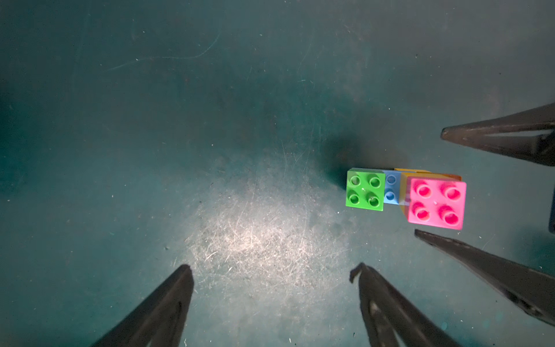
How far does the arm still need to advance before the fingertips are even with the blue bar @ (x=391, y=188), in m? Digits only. 0.092
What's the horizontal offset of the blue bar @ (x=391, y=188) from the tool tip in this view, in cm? right by 10.9
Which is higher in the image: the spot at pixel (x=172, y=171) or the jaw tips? the spot at pixel (x=172, y=171)
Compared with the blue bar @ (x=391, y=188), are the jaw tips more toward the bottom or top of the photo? bottom
